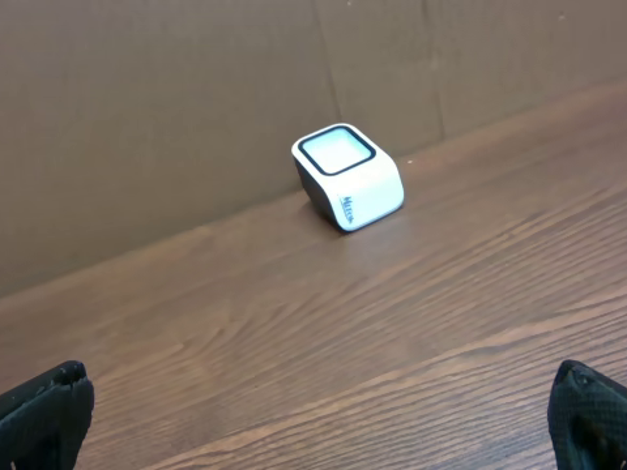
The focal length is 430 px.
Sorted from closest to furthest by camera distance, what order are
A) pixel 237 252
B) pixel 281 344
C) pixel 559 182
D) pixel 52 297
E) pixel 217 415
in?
pixel 217 415 → pixel 281 344 → pixel 559 182 → pixel 237 252 → pixel 52 297

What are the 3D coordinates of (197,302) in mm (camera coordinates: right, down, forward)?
(-125, 72, 454)

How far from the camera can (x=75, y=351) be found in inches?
17.22

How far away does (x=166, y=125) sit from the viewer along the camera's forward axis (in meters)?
0.579

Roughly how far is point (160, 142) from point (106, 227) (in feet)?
0.527

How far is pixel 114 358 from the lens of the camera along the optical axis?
0.410 metres

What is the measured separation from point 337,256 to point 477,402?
21.8cm

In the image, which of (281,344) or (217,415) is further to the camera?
(281,344)

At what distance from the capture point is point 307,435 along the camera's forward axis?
0.920ft

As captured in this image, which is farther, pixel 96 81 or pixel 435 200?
pixel 96 81

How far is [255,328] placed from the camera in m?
0.390

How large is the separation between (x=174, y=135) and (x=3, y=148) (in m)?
0.231

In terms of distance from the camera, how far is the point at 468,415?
262 mm

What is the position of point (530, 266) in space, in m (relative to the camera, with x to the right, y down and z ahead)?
(0.181, 0.027, 0.360)

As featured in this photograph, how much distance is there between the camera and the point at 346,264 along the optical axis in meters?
0.438

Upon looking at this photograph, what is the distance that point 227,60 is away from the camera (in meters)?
0.554

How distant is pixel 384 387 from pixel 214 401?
0.433 feet

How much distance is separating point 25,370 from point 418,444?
1.340 ft

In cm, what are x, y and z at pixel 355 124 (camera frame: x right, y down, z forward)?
(6.1, -16.0, 61.9)

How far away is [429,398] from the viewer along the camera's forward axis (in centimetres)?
28.0

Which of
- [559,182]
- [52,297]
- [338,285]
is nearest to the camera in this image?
[338,285]

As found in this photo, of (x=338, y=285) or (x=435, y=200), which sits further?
(x=435, y=200)

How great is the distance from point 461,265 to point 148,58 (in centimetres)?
45.6
